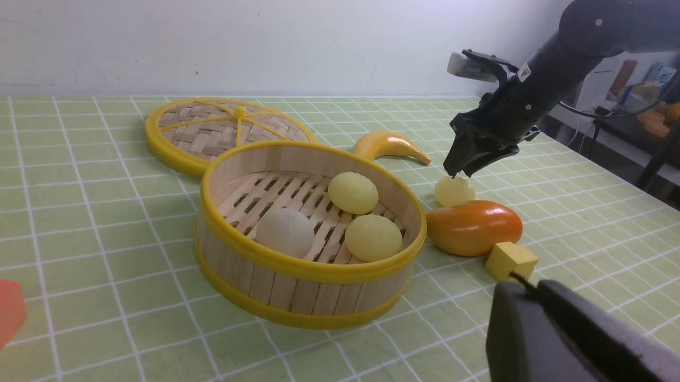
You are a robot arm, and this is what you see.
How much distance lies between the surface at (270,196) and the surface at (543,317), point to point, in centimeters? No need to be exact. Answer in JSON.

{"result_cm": 42}

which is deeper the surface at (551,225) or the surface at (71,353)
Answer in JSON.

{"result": "surface at (551,225)"}

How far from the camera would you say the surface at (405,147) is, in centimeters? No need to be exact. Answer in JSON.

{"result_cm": 71}

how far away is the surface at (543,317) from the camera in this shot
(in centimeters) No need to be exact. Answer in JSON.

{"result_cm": 10}

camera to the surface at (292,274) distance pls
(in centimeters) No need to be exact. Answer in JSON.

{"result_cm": 37}

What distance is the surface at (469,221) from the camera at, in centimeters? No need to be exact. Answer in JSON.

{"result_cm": 52}

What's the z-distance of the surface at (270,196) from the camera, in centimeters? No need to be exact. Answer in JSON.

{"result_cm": 50}

